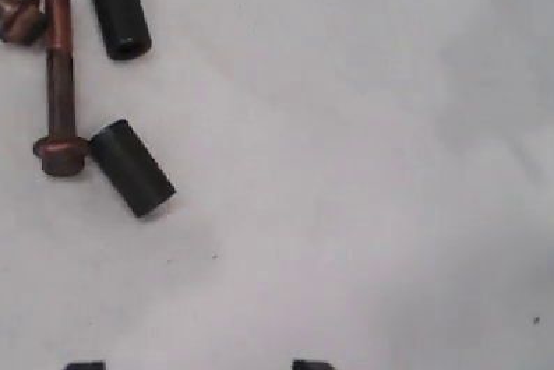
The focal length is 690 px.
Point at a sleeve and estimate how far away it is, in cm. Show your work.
Pixel: (131, 168)
Endpoints: (102, 129), (158, 205)
Size in the image = sqrt((158 - 102)**2 + (205 - 129)**2) = 94 px
Actual size ~ 3.5 cm
Depth = focal length * actual size / size in the image = 690 * 3.5 / 94 = 25.7 cm
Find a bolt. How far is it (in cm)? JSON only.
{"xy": [60, 78], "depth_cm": 26.2}
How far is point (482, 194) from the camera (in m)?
0.329
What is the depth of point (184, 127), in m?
0.287
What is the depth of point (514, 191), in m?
0.335
